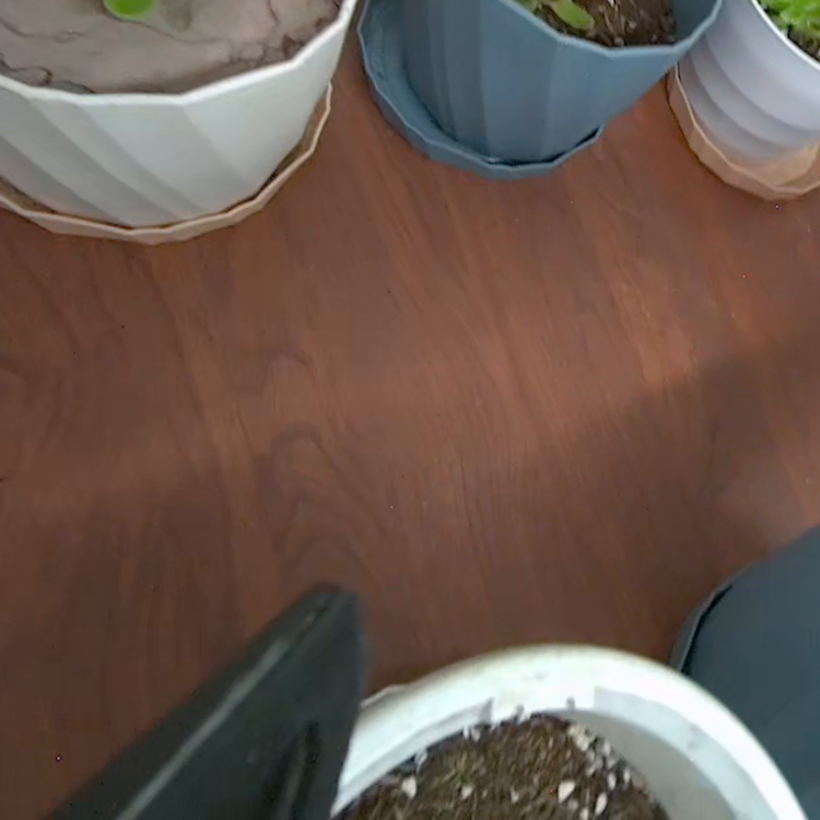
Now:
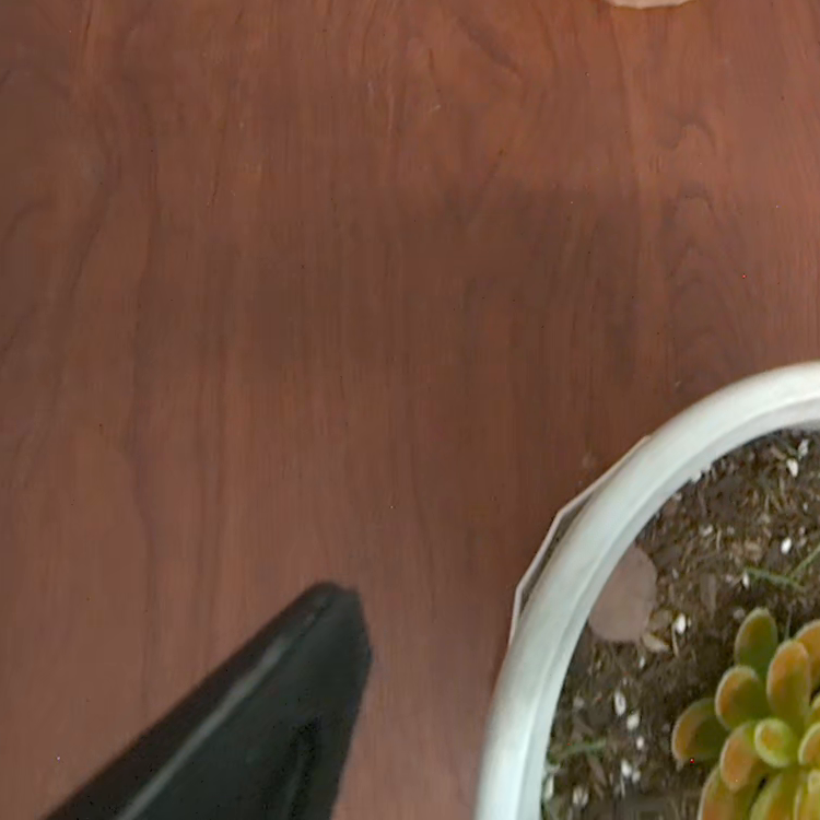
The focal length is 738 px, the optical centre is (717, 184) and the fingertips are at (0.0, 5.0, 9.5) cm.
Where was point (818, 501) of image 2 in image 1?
[447, 809]
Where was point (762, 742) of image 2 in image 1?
out of view
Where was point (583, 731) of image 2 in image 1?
out of view
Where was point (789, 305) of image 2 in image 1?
[435, 521]
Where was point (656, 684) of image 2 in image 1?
out of view
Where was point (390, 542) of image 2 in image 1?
out of view
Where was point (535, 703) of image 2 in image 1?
out of view
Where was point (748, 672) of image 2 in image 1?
out of view
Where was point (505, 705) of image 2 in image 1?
out of view
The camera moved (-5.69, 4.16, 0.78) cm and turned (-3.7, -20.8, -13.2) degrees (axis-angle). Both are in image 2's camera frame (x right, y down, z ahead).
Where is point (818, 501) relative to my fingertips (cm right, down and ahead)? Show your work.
Match in image 1: (447, 809)
Lens distortion: small
With the camera's turn undone = (447, 809) rotated by (3.7, 20.8, 13.2) degrees = (619, 645)
Shift in x = 619 − 818 = -199 px
Pixels from centre = 619 − 717 = -98 px
Depth = (focal length × move right − pixels from centre × move ahead) / shift = (738 × (-5.69) − (-98) × 0.78) / (-199) = (-4199.22 − (-76.44)) / (-199) = -4122.78 / (-199) = 20.7 cm
Right of the camera ≈ 2.8 cm
Down from the camera ≈ 8.3 cm
From the fingertips = (right, down, depth) − fingertips = (2.8, 8.3, 20.7) − (0.0, 5.0, 9.5) = (2.8, 3.3, 11.2) cm
If I closed now, would that point be between the fingertips? no
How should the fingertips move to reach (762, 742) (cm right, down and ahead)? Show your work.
Match in image 1: out of view, so can't triangulate
Estimated depth ≈ 17.9 cm
Right of the camera ≈ 1.1 cm
Down from the camera ≈ 12.7 cm
From the fingertips = (right, down, depth) − fingertips = (1.1, 12.7, 17.9) − (0.0, 5.0, 9.5) = (1.1, 7.7, 8.4) cm
If I closed now, would that point be between the fingertips? no
